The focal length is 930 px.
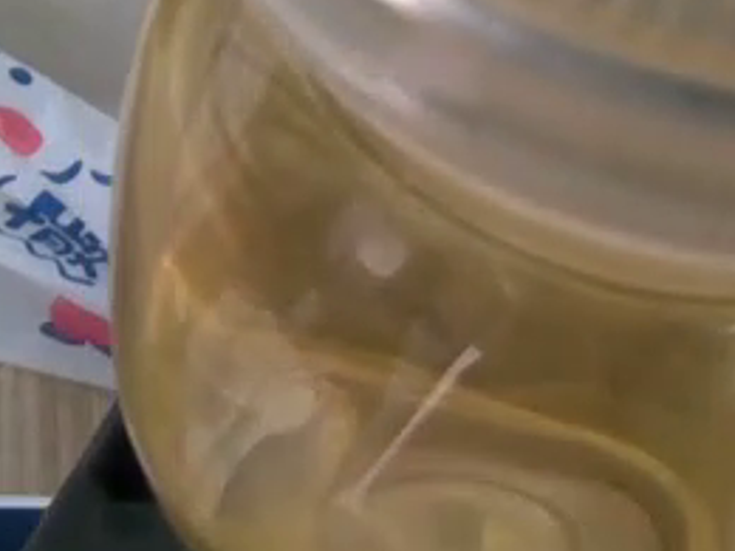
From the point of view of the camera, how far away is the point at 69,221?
0.244 metres

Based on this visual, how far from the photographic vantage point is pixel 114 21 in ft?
1.220

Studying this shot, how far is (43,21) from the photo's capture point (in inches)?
14.26

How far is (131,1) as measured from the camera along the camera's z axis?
1.217 ft

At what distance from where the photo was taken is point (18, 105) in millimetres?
232
